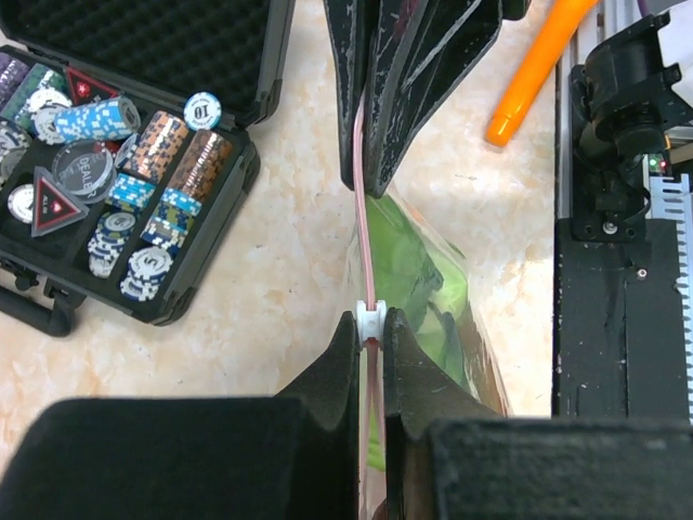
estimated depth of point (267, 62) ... 45.4cm
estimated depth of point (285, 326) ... 47.6cm
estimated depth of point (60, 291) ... 46.9cm
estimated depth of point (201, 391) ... 47.2cm
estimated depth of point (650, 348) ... 41.7cm
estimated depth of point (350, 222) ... 49.5cm
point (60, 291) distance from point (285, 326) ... 21.9cm
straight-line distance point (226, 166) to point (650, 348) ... 44.2cm
